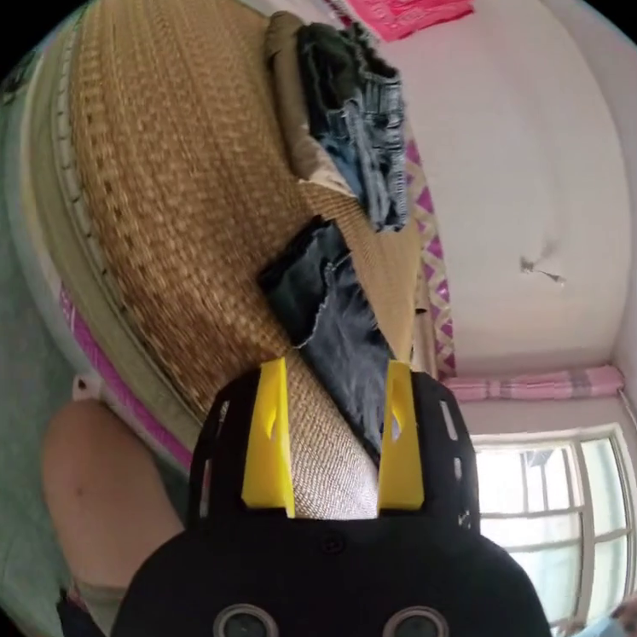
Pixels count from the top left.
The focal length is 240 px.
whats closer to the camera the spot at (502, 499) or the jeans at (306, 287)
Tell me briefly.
The jeans at (306, 287), by the look of it.

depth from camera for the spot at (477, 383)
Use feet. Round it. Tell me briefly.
I'd estimate 8 feet.

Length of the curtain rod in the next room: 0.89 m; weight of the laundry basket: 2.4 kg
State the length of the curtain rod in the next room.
0.89 m

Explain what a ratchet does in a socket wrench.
It lets the handle swing back freely while turning the fastener in only one direction.

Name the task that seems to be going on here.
folding and stacking clothes

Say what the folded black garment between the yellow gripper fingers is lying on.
a woven mat

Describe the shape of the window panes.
rectangular

